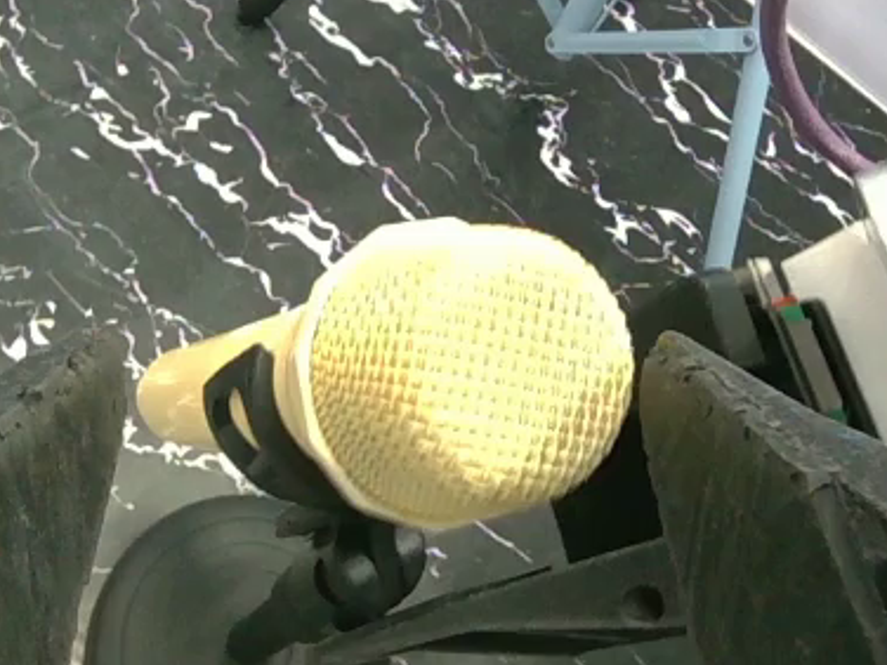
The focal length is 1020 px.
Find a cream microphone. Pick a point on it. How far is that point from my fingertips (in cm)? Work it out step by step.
Where the fingertips would meet: pixel (378, 348), depth ≈ 14.9 cm
Cream microphone: pixel (451, 352), depth ≈ 13.9 cm
Forward = object depth - fingertip depth = 13.9 - 14.9 = -1.0 cm
Right of the fingertips ≈ 1.0 cm
Down from the fingertips ≈ -0.1 cm
Total distance = √(forward² + right² + down²) = √((-1.0)² + 1.0² + (-0.1)²) = 1.4 cm
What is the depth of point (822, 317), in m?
0.213
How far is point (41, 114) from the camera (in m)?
0.500
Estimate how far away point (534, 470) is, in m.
0.137
